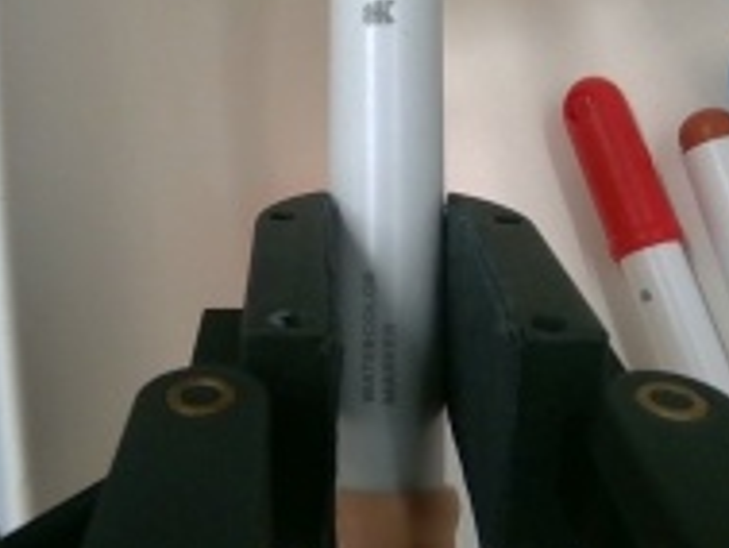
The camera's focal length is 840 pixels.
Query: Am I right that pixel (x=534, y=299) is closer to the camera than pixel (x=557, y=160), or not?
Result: Yes
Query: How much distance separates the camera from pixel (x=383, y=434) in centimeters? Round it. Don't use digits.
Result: Ten centimetres
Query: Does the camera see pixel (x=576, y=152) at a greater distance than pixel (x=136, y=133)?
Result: Yes
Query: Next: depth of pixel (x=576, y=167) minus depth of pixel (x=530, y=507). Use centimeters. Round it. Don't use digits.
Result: Fourteen centimetres
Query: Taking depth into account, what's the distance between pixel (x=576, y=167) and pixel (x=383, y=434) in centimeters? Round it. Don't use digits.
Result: Fourteen centimetres
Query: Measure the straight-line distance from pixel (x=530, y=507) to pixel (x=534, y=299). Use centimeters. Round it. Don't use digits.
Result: Two centimetres
